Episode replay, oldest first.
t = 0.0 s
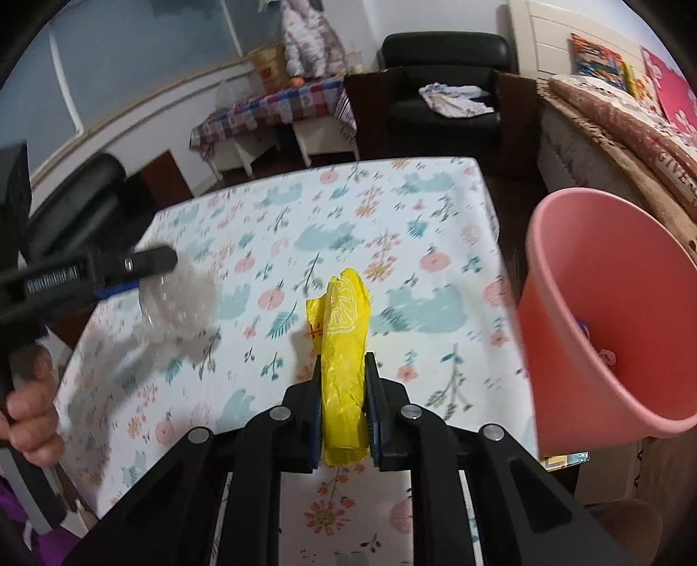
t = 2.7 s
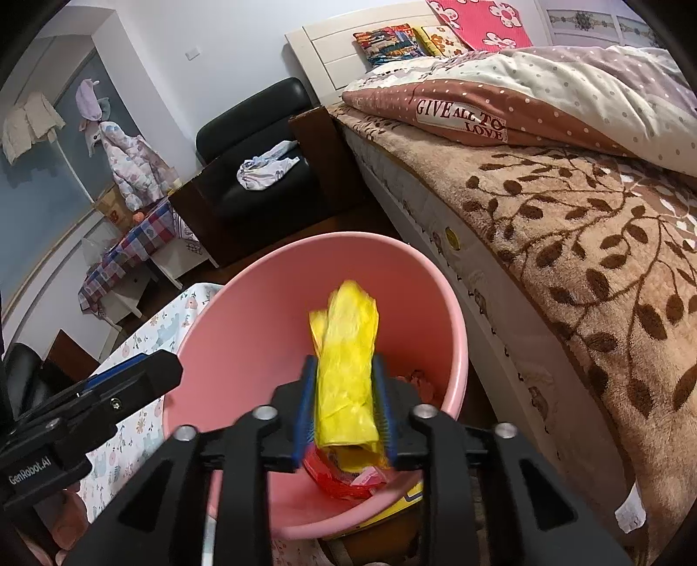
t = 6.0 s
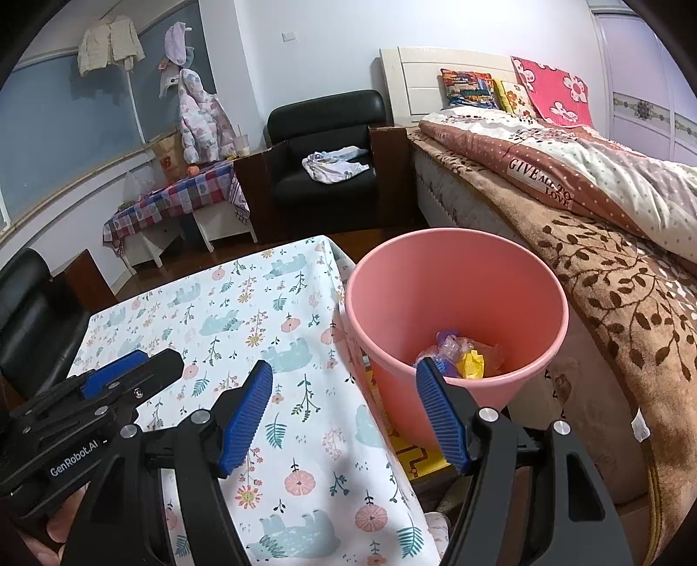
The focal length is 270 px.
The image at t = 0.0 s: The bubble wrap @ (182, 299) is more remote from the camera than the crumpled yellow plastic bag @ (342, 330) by 1.5 in.
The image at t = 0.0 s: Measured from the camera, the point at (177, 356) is 7.5 in away.
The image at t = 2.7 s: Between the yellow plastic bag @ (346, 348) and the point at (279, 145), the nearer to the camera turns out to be the yellow plastic bag @ (346, 348).
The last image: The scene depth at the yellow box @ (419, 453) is 12.9 in.
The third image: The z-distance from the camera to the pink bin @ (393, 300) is 13.2 in.
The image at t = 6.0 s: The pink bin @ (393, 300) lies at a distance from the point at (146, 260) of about 82.5 in.
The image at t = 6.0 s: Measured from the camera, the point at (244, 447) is 3.0 in away.
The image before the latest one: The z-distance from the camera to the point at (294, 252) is 9.1 in.
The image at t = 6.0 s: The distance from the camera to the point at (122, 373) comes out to 3.7 in.
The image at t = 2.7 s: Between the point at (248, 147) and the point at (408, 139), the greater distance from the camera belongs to the point at (248, 147).
